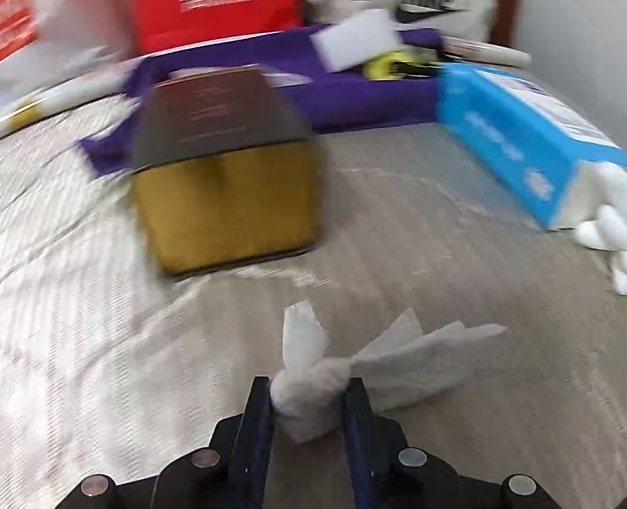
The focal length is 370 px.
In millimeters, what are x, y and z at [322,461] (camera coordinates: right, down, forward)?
(4, 74, 117)

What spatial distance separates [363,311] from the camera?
0.164 meters

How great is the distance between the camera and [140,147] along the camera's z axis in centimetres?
14.6

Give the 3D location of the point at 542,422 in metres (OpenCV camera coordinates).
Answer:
(0.101, 0.070, 0.124)

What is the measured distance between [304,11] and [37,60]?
388 millimetres

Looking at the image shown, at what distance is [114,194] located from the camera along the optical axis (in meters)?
0.226

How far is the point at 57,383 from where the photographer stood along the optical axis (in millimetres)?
130

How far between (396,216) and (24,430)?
0.227 metres

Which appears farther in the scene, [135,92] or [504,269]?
[135,92]

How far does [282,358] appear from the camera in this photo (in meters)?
0.146

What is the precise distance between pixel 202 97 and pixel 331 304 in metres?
0.130

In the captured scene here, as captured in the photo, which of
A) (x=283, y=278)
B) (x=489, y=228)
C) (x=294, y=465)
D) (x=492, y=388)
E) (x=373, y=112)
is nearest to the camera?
(x=294, y=465)

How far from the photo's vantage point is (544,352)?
0.489 ft

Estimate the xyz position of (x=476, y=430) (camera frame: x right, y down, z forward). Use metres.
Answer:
(0.067, 0.069, 0.124)

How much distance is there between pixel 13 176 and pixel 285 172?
30.3 centimetres

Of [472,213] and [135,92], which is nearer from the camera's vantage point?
[472,213]

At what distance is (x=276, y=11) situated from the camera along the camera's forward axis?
44.0 centimetres

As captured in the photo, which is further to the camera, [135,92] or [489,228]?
[135,92]

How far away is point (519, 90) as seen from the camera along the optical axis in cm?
23.7

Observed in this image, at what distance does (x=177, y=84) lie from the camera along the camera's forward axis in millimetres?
205

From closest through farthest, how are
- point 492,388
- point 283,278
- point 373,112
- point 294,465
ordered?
point 294,465 < point 492,388 < point 283,278 < point 373,112

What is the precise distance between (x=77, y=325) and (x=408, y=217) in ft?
0.628

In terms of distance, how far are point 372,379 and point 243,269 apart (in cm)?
8.4
